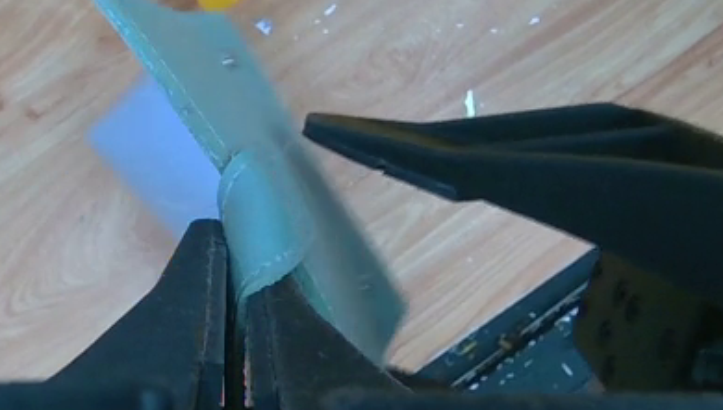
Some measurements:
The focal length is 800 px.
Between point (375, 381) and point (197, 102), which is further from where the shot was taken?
Point (197, 102)
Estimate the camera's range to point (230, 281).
12.5 centimetres
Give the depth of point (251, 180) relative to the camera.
13.2 centimetres
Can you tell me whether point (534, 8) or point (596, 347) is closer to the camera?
Point (596, 347)
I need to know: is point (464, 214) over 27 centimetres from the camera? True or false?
True
